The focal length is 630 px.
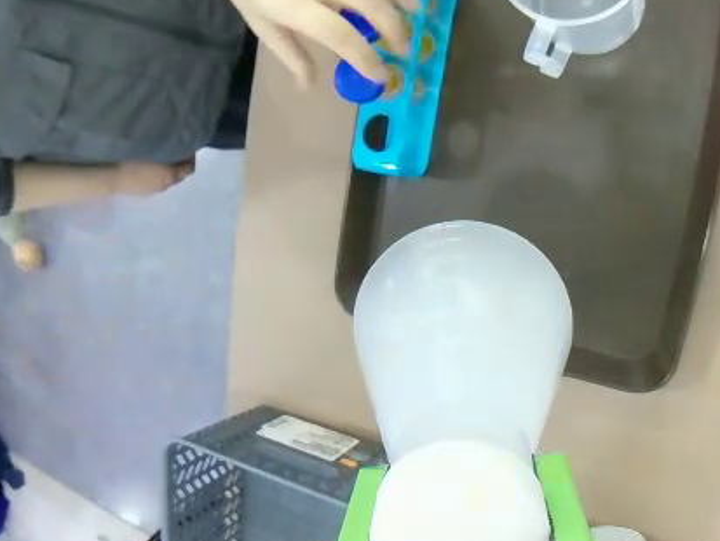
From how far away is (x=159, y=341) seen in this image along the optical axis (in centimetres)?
192.6

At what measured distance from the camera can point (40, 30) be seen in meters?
0.455

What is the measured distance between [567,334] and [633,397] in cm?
30.5

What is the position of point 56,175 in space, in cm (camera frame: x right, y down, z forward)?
(-32.9, -10.7, 63.1)

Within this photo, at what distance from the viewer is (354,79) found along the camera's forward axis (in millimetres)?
409

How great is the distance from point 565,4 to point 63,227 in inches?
78.96

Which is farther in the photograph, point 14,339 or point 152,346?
point 14,339

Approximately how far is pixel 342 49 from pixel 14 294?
234.2 cm

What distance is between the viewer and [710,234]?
0.401 metres

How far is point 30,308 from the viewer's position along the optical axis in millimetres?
2220

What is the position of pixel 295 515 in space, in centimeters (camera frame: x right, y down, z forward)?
(-7.0, 25.4, 62.6)

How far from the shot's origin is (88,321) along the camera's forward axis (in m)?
2.072

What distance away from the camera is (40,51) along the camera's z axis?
466 mm

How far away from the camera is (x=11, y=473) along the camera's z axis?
2472 millimetres

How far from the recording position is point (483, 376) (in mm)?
166

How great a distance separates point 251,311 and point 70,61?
295mm

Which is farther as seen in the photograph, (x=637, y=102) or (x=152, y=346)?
(x=152, y=346)

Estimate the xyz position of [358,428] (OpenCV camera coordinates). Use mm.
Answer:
(-3, 149, 587)

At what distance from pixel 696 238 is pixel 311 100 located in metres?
0.347

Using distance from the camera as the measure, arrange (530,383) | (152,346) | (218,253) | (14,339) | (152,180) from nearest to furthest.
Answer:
(530,383) → (152,180) → (218,253) → (152,346) → (14,339)

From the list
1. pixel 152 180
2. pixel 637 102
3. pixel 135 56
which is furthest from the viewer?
pixel 152 180

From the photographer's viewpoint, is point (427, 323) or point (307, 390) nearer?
point (427, 323)

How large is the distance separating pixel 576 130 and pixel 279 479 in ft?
1.169
